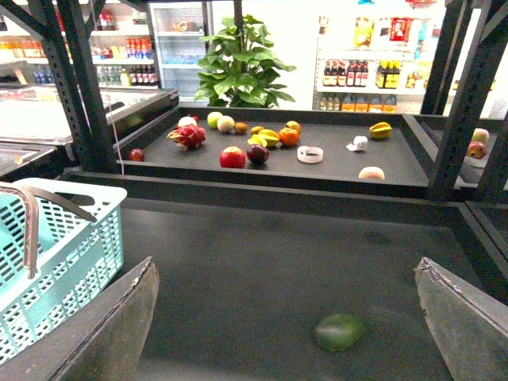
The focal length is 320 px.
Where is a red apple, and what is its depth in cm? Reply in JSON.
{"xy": [232, 158], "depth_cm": 112.5}
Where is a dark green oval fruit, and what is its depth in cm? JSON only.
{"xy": [336, 333], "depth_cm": 53.0}
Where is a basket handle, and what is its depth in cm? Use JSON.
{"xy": [27, 194], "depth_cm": 41.4}
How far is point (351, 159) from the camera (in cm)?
121.4
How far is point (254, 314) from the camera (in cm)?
61.5
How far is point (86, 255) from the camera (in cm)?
55.3
